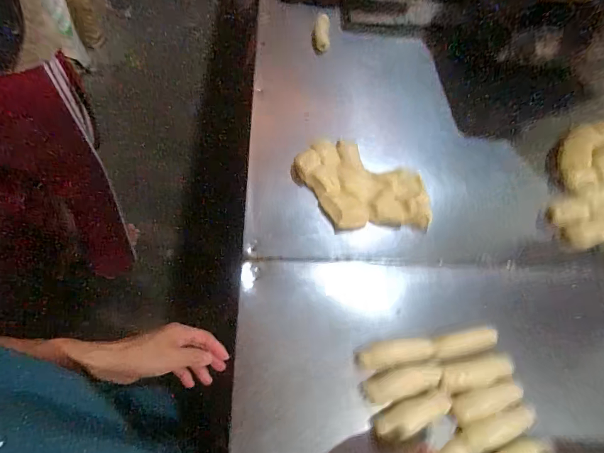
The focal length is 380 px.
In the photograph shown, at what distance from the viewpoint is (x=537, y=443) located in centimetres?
48.8

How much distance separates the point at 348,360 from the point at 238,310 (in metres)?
0.184

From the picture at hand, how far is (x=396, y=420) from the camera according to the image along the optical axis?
1.609ft

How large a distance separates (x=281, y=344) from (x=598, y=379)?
1.567ft

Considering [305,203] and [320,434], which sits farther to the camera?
[305,203]

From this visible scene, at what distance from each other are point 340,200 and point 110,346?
43.3 centimetres

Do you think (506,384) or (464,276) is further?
(464,276)

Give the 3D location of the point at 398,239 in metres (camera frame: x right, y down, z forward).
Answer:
(0.168, 0.026, 0.673)

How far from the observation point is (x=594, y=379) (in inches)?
22.59

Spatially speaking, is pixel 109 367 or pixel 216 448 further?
pixel 216 448

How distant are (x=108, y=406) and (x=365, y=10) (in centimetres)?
102.9

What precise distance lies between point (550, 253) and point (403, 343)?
339 millimetres

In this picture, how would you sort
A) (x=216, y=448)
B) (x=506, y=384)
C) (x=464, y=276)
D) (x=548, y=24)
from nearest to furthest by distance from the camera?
(x=216, y=448), (x=506, y=384), (x=464, y=276), (x=548, y=24)

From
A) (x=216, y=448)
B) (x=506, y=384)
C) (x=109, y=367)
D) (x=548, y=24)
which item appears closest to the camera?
(x=109, y=367)

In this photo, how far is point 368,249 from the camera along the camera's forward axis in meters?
0.659

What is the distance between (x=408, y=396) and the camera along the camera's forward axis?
513 mm

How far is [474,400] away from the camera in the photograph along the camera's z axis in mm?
511

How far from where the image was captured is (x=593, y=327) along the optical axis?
2.028 feet

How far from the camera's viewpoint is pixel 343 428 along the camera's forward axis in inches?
19.46

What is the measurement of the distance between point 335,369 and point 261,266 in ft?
0.654

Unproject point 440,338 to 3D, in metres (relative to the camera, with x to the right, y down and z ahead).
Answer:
(0.198, 0.164, 0.546)

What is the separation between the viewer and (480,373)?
1.737 ft

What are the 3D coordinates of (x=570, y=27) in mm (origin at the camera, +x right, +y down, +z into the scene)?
(543, -401, 831)
